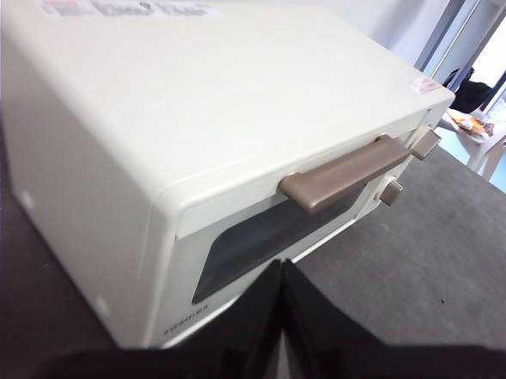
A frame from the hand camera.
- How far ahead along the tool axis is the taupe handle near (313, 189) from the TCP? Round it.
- 12 cm
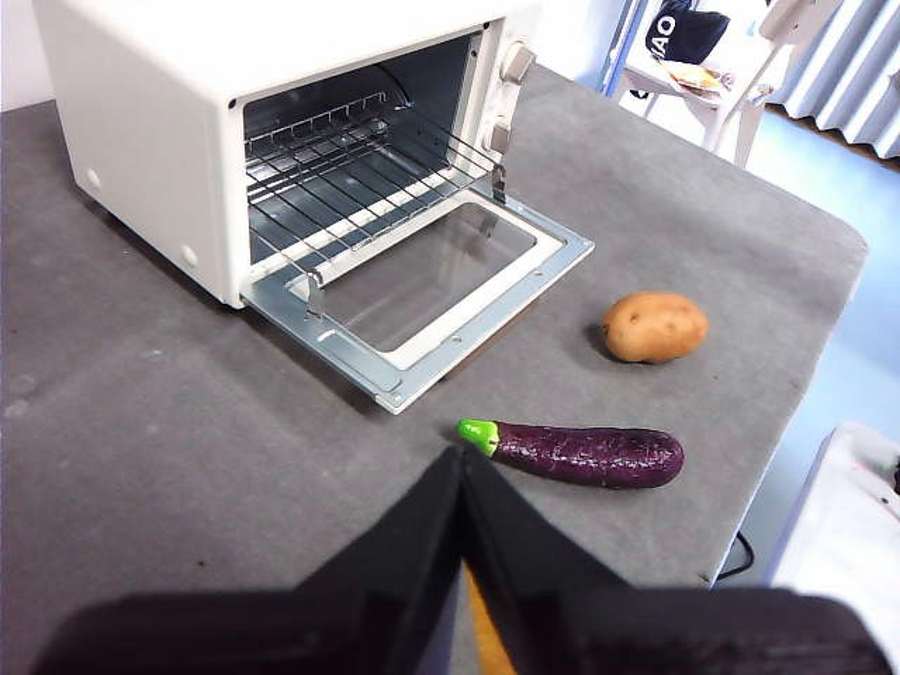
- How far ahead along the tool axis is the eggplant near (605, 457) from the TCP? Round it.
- 30 cm
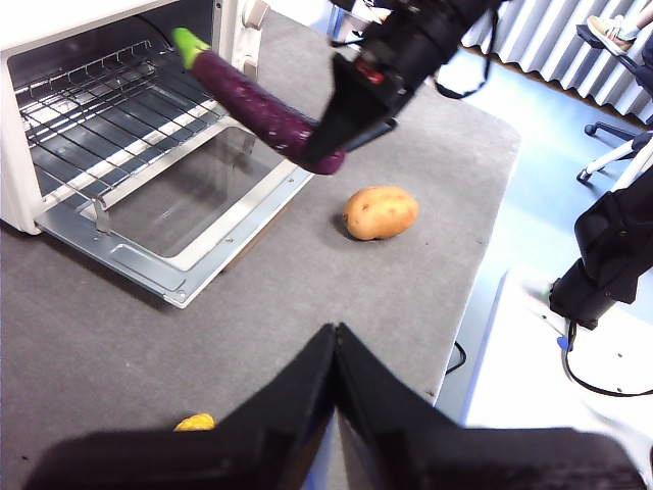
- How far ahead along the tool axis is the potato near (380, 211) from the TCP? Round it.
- 40 cm
